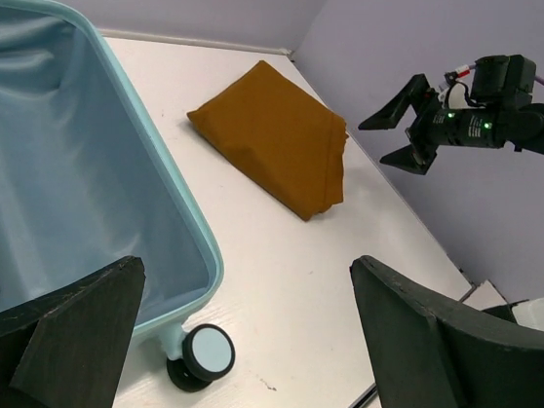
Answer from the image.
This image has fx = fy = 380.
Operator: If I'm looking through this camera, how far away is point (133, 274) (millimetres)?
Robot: ~135 mm.
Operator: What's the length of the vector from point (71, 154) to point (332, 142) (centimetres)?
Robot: ~47.9 cm.
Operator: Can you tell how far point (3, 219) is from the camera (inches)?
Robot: ~15.0 in.
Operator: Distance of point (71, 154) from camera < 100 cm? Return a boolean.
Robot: True
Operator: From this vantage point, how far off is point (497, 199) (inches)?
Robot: ~30.5 in.
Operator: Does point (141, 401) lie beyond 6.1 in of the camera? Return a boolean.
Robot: True
